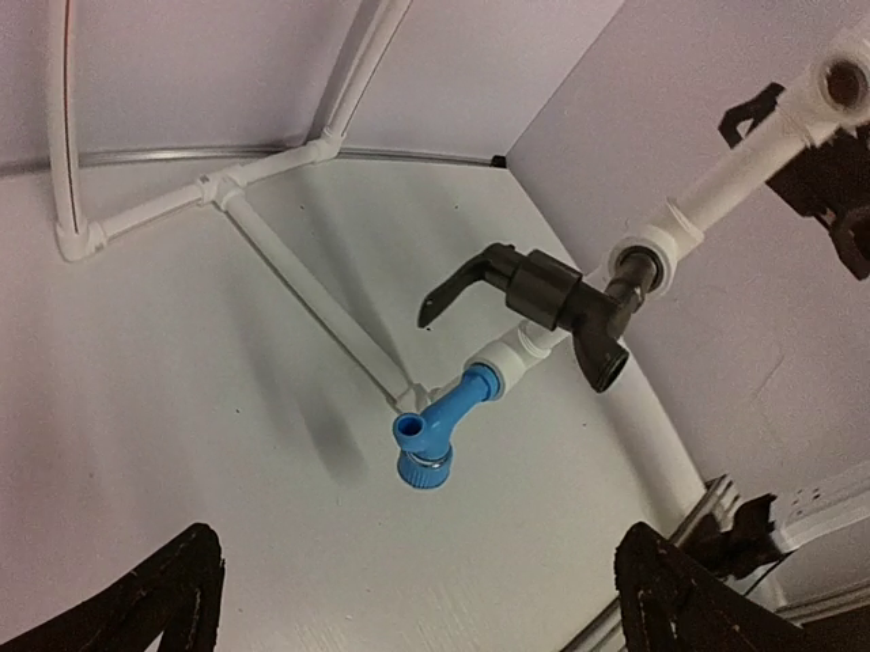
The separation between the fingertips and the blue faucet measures 19 cm.
